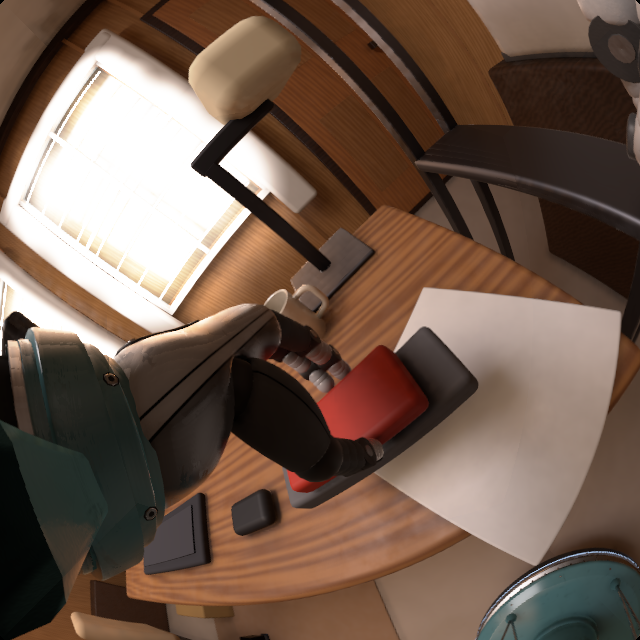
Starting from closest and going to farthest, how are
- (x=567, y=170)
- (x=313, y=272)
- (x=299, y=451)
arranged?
1. (x=299, y=451)
2. (x=567, y=170)
3. (x=313, y=272)

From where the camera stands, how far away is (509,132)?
303mm

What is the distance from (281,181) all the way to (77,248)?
4.315 ft

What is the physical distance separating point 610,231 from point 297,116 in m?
1.514

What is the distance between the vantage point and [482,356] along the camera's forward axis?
24.3cm

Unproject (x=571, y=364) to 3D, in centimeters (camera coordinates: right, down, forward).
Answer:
(22.8, 4.0, 16.8)

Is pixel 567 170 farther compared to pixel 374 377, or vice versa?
pixel 567 170

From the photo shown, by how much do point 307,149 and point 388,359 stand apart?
5.165ft

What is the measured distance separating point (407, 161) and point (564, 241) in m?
1.114

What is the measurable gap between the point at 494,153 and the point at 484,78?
1362 mm

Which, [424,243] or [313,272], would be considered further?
[313,272]

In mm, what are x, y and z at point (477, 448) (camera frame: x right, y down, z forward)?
(144, 117, 199)

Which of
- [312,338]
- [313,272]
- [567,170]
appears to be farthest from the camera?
[313,272]

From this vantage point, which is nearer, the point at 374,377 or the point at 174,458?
the point at 174,458

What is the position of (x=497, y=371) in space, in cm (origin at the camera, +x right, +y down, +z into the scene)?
(17.4, 5.1, 22.3)

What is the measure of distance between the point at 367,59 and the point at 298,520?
197.7cm

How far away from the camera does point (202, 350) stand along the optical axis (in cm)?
7.3

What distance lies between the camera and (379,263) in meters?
0.459

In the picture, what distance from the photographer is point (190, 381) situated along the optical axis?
0.205 feet

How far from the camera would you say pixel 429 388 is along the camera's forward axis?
0.160 meters

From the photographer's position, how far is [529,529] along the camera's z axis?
123mm

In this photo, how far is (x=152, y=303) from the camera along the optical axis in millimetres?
1583

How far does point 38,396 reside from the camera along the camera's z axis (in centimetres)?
2.7
